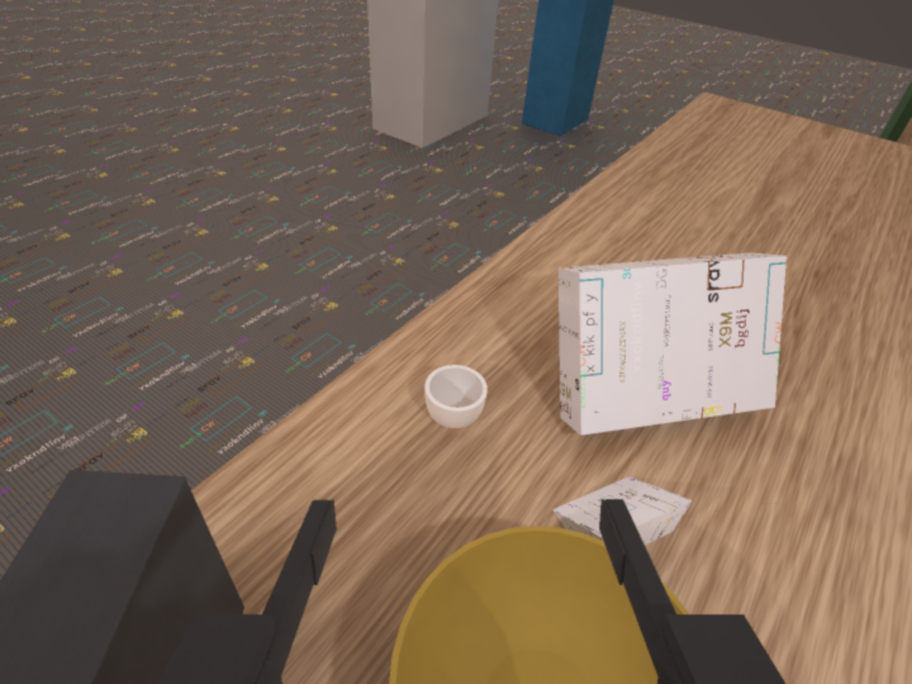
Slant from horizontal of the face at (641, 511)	39 degrees
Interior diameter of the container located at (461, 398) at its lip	41 mm
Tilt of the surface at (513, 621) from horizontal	38 degrees
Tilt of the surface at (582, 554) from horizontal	72 degrees
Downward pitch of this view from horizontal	43 degrees
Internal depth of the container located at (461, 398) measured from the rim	22 mm
